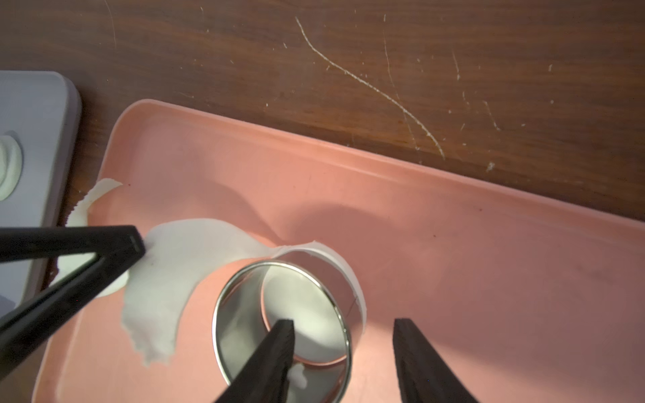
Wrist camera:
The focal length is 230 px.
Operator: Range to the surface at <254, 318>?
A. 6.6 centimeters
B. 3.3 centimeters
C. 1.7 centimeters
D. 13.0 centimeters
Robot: D
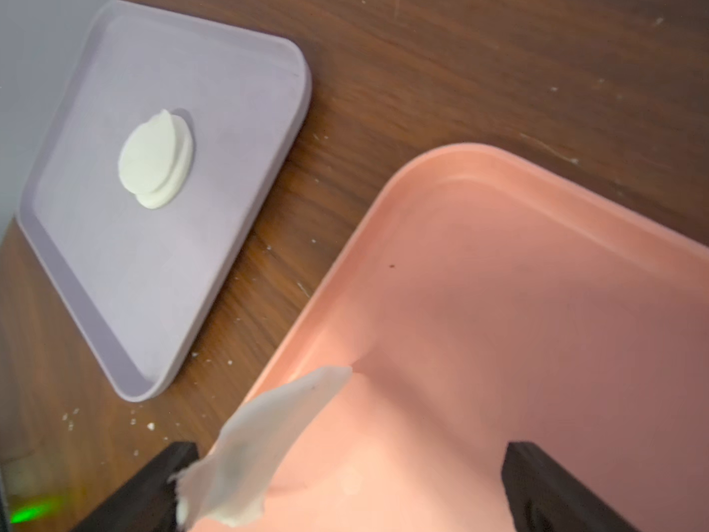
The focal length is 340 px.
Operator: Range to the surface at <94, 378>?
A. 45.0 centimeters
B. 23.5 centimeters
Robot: B
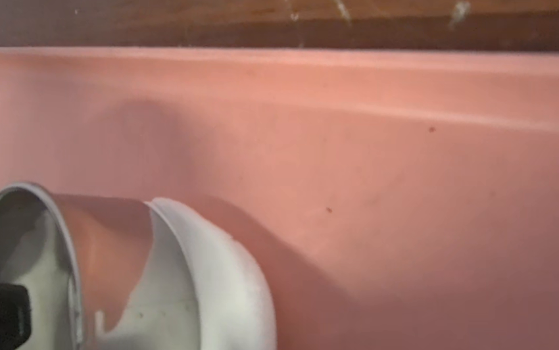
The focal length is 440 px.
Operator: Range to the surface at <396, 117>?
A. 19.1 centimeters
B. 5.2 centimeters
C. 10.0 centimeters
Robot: C
